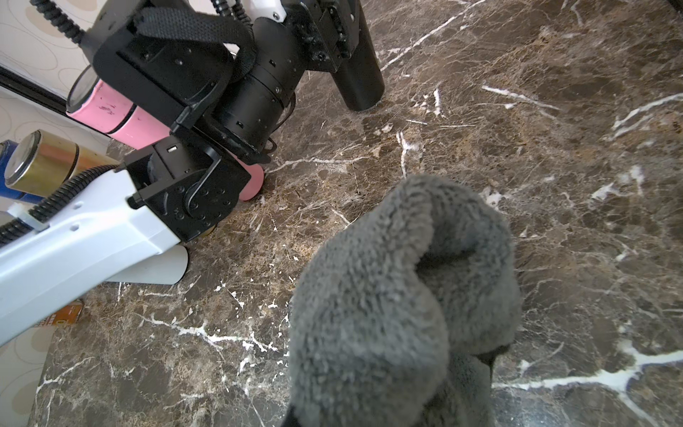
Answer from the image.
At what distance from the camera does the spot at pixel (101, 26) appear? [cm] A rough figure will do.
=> 14
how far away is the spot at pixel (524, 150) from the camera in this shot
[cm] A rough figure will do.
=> 26
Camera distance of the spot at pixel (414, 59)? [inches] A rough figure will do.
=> 14
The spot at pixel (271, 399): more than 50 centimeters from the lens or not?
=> No.
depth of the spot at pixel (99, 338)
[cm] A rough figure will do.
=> 46
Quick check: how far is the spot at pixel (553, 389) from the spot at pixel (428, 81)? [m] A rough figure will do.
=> 0.34
